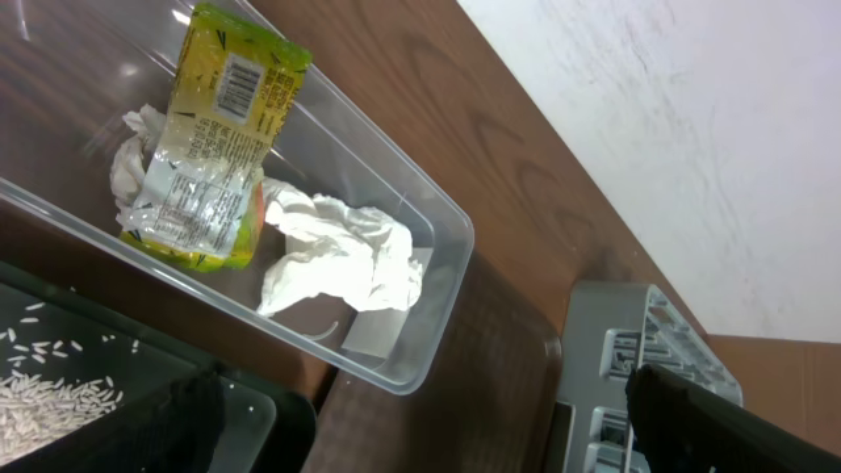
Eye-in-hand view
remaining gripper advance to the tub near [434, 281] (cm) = 19.2
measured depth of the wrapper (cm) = 21.5
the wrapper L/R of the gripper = left
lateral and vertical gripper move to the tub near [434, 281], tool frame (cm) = 0.8 to the right / 9.2 down
